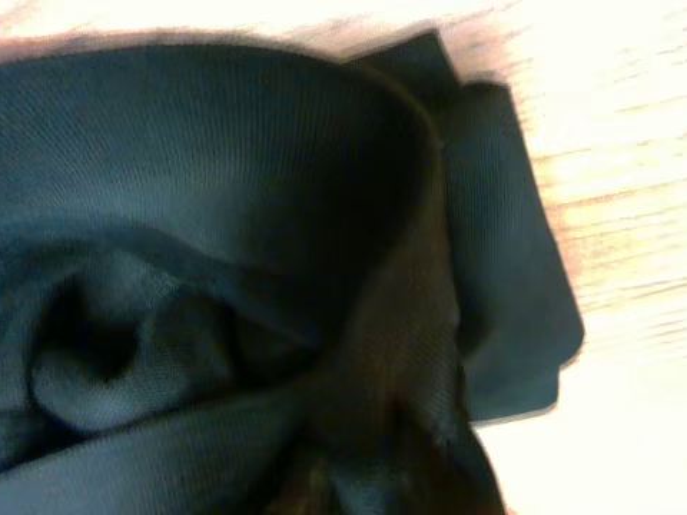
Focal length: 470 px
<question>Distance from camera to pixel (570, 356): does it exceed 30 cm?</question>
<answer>no</answer>
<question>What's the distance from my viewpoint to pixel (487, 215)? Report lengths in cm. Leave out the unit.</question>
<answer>14.9</answer>
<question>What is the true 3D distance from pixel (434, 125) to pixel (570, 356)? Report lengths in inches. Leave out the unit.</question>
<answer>4.1</answer>
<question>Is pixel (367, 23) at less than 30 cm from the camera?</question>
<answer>yes</answer>
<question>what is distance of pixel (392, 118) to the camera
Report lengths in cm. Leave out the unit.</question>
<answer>13.1</answer>
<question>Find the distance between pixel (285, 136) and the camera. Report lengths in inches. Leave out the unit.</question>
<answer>5.2</answer>
